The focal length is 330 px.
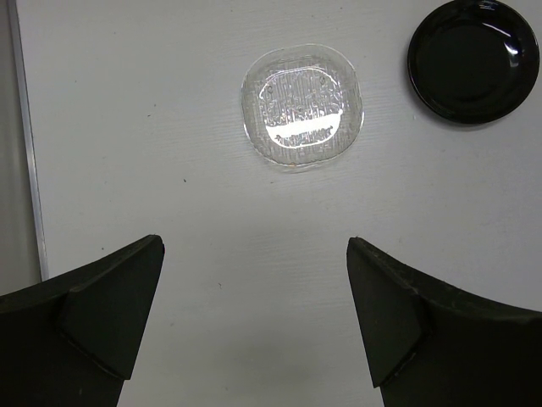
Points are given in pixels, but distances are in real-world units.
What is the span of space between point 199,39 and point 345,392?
18.74 inches

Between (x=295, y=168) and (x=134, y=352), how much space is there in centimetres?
31.9

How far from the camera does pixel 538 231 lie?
1.295 ft

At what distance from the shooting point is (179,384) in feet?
1.361

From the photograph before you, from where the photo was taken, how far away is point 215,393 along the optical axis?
41.2 cm

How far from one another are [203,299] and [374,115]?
311mm

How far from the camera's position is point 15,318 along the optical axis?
65 mm

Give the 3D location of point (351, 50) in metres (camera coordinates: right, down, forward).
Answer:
(0.108, -0.194, 0.411)

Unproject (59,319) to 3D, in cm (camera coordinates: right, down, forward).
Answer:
(-4.9, 2.7, 7.8)

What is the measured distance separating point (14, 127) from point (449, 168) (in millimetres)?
576

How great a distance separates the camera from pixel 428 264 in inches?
15.79

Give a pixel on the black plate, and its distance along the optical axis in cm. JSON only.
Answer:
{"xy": [472, 58], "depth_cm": 39.5}

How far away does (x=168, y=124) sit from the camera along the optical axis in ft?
1.382

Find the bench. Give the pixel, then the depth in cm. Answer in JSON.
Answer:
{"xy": [126, 128], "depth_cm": 42.5}

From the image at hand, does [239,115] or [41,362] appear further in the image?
[239,115]

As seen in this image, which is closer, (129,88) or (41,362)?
(41,362)

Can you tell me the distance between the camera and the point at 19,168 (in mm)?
454

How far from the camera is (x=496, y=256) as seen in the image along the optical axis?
0.397m

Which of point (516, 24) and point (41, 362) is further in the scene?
point (516, 24)
